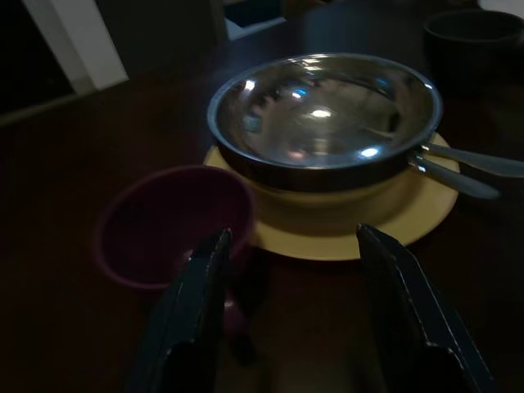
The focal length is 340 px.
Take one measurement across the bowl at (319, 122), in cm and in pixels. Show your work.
Physical size ≈ 15.9 cm
Endpoints: (211, 128), (440, 117)
Apparent size = √((440 - 211)² + (128 - 117)²) = 229 px
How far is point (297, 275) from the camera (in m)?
0.233
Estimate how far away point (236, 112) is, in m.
0.278
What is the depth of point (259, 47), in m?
0.554
